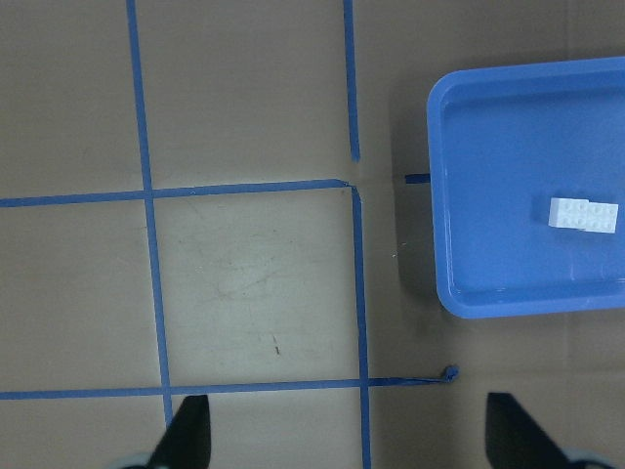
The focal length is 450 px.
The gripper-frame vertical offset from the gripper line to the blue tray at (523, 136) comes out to 12.9 cm up.
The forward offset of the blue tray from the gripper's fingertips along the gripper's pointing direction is 36.6 cm.
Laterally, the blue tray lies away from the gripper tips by 21.9 cm to the right.
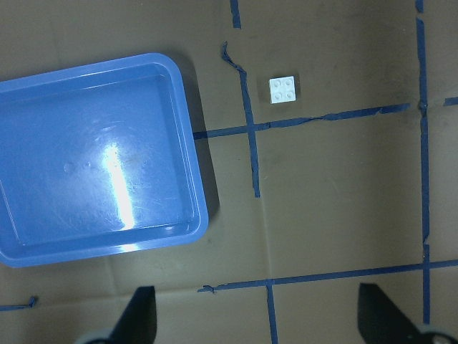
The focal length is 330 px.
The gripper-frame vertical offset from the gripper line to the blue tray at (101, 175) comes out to 1.5 cm up.
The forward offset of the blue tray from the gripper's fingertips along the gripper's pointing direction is 33.5 cm.
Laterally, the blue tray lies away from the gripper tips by 20.4 cm to the left.
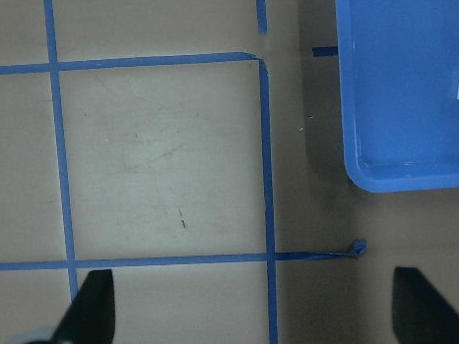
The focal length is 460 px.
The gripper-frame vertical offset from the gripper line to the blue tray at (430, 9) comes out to 12.9 cm up.
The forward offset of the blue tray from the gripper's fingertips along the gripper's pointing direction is 36.5 cm.
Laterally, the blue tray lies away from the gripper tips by 21.8 cm to the right.
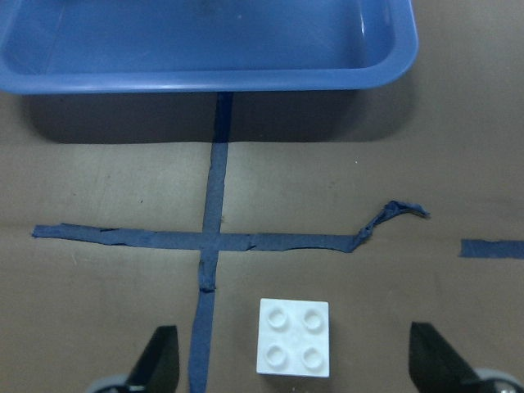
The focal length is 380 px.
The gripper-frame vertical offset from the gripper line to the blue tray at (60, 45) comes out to 15.2 cm up.
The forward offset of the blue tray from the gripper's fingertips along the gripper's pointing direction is 12.7 cm.
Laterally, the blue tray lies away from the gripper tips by 15.7 cm to the left.
